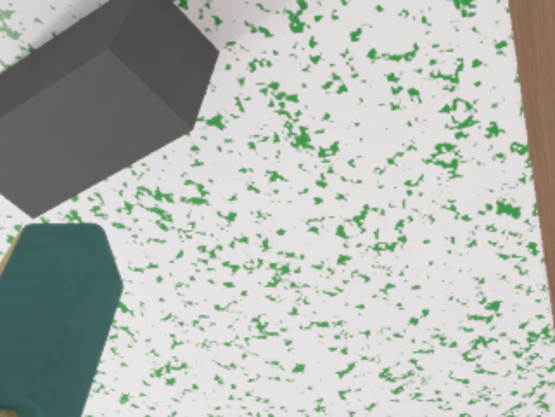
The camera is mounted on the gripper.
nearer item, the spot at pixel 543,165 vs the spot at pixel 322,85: the spot at pixel 322,85
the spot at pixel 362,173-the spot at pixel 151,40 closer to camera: the spot at pixel 151,40
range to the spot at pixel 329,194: 49.4 centimetres
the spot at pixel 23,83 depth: 41.4 centimetres
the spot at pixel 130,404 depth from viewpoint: 67.9 centimetres
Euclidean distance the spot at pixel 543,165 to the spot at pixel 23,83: 138.2 centimetres
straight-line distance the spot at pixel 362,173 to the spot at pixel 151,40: 15.1 centimetres
